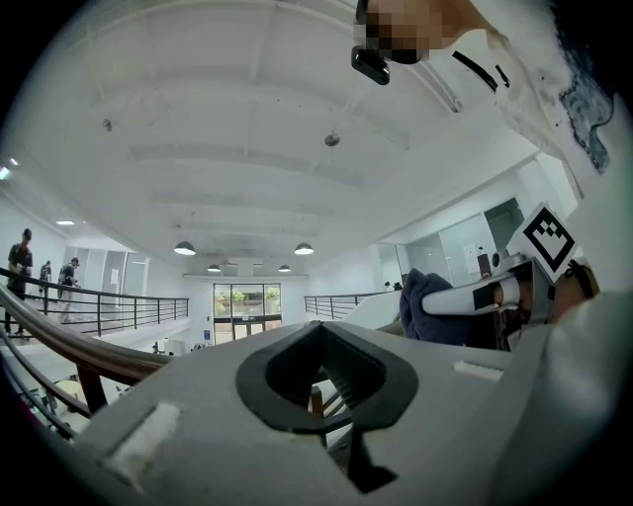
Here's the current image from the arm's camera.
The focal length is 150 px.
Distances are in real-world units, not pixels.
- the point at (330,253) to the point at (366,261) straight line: 1.46 m.
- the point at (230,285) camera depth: 6.46 m.
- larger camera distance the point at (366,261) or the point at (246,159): The point at (366,261).
